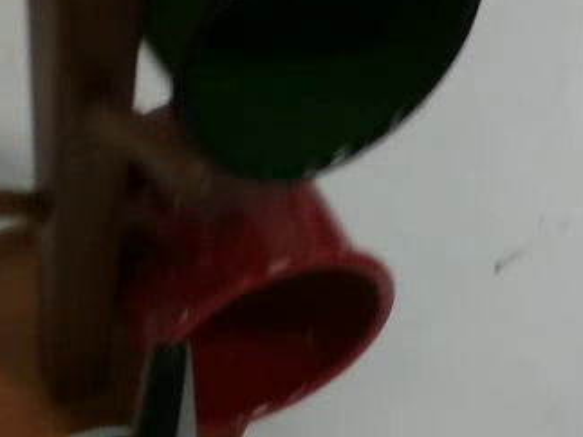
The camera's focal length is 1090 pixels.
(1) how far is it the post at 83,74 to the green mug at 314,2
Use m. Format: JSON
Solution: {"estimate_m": 0.076}
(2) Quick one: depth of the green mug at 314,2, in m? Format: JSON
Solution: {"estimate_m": 0.315}
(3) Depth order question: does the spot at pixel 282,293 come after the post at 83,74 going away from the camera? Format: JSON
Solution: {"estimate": true}
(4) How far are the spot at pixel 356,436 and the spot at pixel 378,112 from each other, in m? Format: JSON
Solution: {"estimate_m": 0.197}
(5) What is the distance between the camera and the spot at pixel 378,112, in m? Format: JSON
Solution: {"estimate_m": 0.309}
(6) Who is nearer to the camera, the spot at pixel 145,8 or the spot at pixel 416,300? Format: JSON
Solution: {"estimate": "spot at pixel 145,8"}
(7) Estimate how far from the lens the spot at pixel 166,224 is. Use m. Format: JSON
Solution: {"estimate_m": 0.356}
